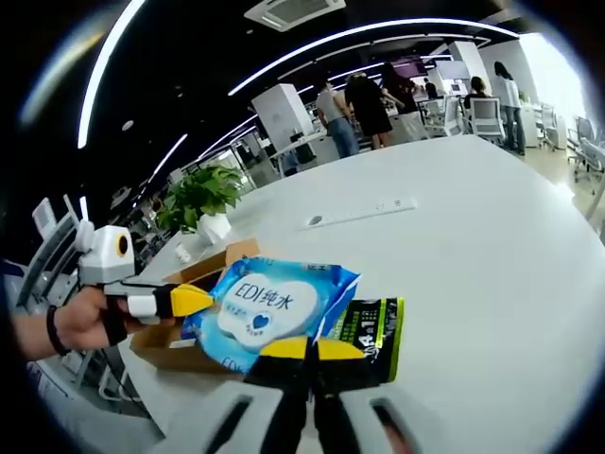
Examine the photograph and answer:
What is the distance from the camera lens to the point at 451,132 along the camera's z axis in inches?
65.32

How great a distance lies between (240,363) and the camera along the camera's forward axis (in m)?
0.116

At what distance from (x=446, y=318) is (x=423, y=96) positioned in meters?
3.137

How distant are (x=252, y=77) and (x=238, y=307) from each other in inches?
183.42

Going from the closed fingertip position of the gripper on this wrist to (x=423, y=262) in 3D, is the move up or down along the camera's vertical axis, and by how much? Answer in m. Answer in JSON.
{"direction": "up", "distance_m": 0.027}

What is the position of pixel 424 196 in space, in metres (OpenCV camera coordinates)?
(0.260, -0.109, 0.396)

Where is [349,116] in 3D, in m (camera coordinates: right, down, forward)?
(0.527, -1.759, 2.324)

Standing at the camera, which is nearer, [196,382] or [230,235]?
[196,382]

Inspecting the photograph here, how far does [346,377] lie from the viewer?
0.227 feet

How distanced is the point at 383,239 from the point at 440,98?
4667 millimetres

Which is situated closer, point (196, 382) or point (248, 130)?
point (196, 382)

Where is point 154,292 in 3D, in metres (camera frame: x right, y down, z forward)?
(-0.157, 0.049, 0.150)

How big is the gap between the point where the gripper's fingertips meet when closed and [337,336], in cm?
12.4

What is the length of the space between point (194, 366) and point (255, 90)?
19.857ft

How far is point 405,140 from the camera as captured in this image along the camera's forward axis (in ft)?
7.404

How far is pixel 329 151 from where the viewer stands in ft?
9.604

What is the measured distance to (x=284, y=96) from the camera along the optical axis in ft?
14.305

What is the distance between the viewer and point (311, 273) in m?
0.157

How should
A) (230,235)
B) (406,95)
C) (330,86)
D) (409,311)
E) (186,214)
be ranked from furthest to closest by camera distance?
(330,86) → (406,95) → (230,235) → (186,214) → (409,311)

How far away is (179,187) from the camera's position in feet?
1.795

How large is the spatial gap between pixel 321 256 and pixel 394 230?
15.0 centimetres

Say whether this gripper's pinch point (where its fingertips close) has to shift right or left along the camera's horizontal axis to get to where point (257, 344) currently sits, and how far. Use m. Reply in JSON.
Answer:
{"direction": "left", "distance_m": 0.048}

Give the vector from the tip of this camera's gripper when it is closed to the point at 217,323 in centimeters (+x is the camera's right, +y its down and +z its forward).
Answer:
(-9.5, 1.7, 2.8)

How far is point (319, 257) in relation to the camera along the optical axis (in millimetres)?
388

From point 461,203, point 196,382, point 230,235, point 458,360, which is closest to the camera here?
point 458,360

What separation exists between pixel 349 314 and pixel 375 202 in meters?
0.306

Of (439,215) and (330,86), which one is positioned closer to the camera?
(439,215)
